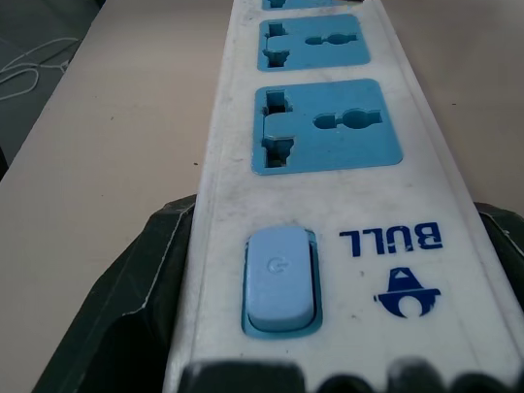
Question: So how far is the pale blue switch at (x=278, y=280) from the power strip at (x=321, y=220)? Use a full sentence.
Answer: The estimated distance from the power strip at (x=321, y=220) to the pale blue switch at (x=278, y=280) is 1.5 cm.

